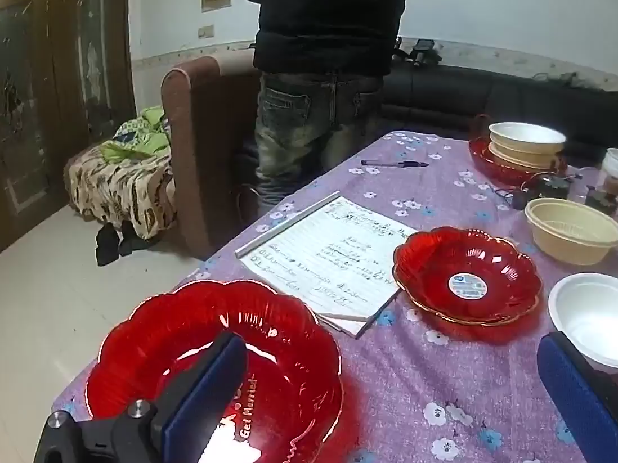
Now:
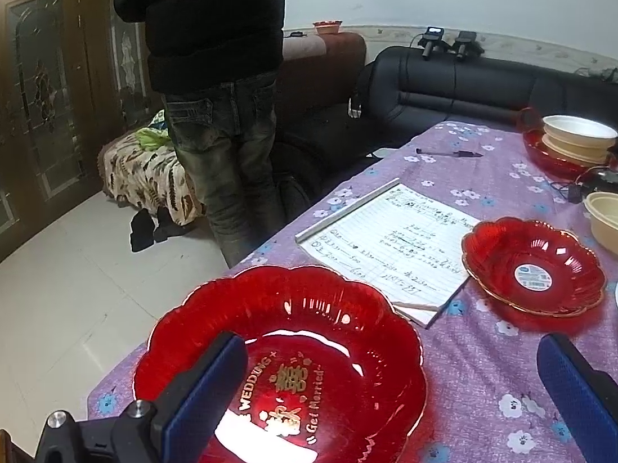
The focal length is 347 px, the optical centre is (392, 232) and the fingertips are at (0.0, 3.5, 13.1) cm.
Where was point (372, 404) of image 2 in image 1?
[298, 412]
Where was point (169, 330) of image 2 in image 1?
[116, 343]
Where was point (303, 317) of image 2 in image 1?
[238, 329]
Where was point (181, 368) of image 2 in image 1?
[129, 378]
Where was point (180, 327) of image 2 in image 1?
[126, 340]
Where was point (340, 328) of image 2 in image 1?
[271, 340]
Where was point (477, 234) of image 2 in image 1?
[410, 245]
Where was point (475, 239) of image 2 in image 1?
[408, 250]
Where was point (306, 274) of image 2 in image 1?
[240, 289]
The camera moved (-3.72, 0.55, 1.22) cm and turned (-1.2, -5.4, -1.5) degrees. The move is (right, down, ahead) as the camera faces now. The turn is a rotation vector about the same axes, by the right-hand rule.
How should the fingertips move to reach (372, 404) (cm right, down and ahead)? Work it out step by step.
Match in image 1: (298, 412)
Lens distortion: too large to triangulate
Depth: about 22.2 cm
Right of the camera: about -1.4 cm
Down from the camera: about 12.1 cm
From the fingertips = (right, down, depth) - fingertips = (-1.4, 12.1, 22.2) - (0.0, 3.5, 13.1) = (-1.4, 8.6, 9.1) cm
Would the fingertips close on that exact spot? no
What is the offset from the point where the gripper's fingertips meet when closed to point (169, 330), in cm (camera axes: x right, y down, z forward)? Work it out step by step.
Match in image 1: (116, 343)
Lens distortion: too large to triangulate
Depth: about 21.8 cm
Right of the camera: about -17.1 cm
Down from the camera: about 7.5 cm
From the fingertips = (right, down, depth) - fingertips = (-17.1, 7.5, 21.8) - (0.0, 3.5, 13.1) = (-17.1, 4.0, 8.7) cm
Would the fingertips close on that exact spot? no
